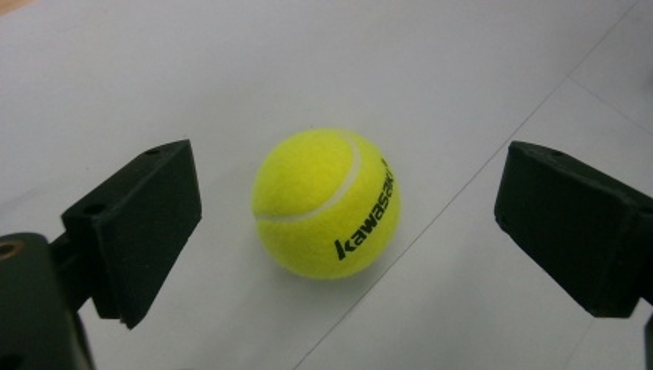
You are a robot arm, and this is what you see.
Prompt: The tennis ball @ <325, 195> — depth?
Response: About 12.3cm from the camera.

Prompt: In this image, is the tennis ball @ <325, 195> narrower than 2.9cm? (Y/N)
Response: N.

